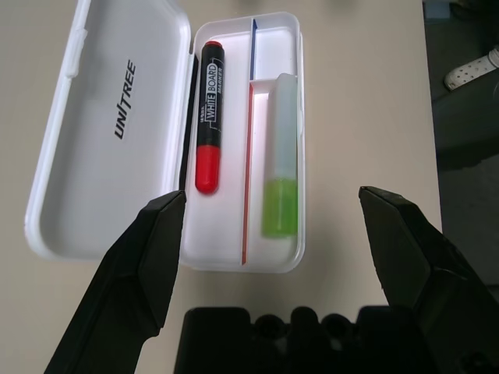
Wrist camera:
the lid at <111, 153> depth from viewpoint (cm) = 17.6
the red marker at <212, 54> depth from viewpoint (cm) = 23.8
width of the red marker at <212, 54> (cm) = 1.6
